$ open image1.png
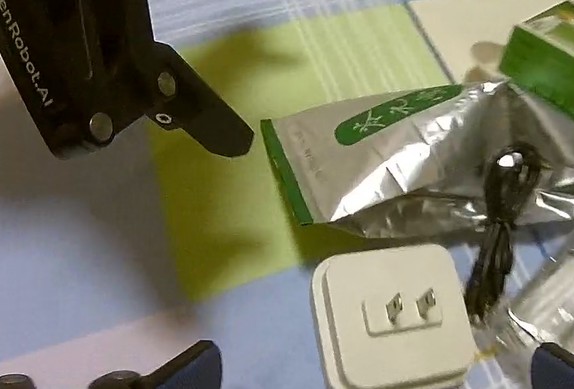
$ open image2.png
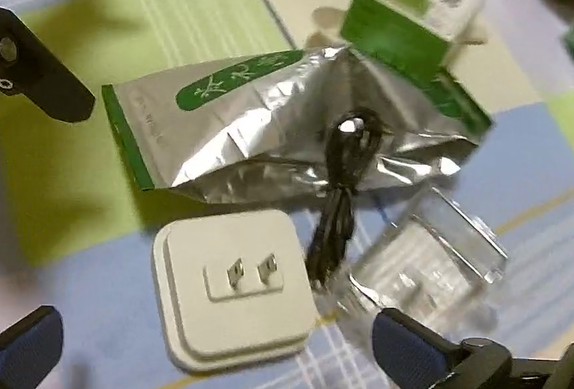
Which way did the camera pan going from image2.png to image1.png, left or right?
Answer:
Left.
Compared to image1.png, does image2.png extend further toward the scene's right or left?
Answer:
Right.
